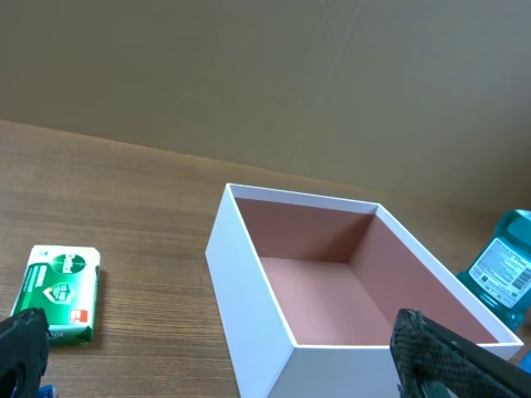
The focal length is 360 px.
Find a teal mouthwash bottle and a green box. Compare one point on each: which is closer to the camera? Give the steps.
Teal mouthwash bottle: at (527, 255), depth ≈ 38.1 cm
Green box: at (60, 285), depth ≈ 27.8 cm
Compare the depths: 27.8 < 38.1
Closer to the camera: green box
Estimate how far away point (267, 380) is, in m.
0.235
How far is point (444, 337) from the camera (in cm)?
7.5
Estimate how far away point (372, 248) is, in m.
0.414
